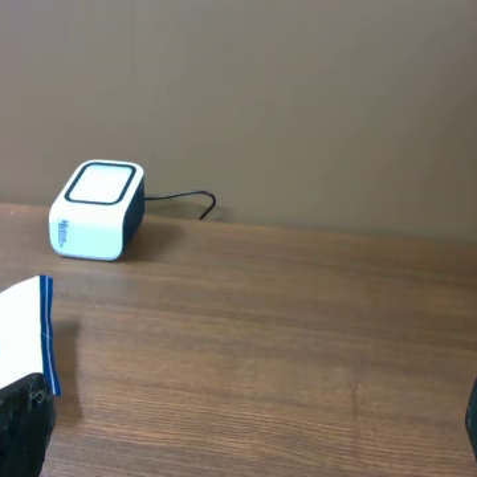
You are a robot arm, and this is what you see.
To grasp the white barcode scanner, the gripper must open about 10.3 cm.
